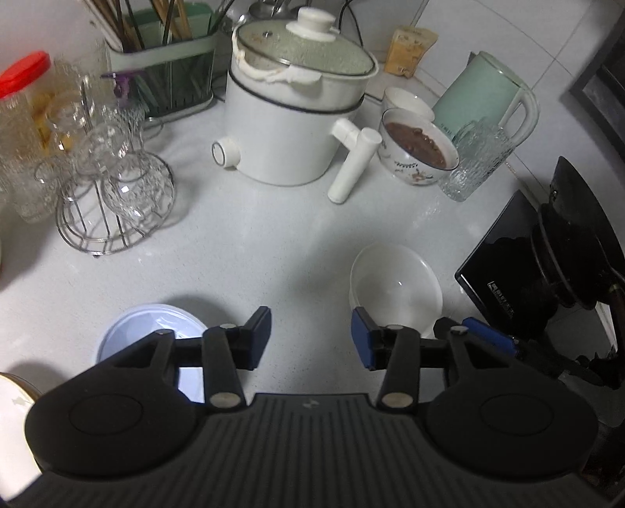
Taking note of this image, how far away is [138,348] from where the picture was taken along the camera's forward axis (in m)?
0.08

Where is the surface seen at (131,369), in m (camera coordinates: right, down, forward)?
(-0.049, 0.034, 0.063)

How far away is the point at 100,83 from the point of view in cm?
23.9

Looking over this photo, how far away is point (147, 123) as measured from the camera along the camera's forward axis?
1.194 feet

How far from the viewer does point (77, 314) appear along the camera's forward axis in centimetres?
22.7

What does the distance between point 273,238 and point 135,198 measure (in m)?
0.17

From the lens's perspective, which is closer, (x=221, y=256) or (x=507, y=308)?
(x=221, y=256)

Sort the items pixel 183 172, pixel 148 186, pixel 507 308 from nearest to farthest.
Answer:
pixel 148 186, pixel 183 172, pixel 507 308

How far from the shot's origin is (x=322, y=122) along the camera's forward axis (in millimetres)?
295

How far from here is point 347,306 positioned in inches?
12.91

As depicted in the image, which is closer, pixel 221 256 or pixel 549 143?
pixel 221 256

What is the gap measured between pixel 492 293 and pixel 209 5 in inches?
25.52

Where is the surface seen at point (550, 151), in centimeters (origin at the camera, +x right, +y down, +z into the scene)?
(65.0, -25.6, 56.7)

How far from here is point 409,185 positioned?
474 millimetres

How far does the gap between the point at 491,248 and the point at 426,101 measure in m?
0.49

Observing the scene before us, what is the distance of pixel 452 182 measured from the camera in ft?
1.57

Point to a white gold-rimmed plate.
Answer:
(11, 406)

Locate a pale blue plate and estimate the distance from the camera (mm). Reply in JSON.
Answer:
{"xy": [135, 326], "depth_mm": 219}

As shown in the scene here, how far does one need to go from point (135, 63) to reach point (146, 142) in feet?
0.41
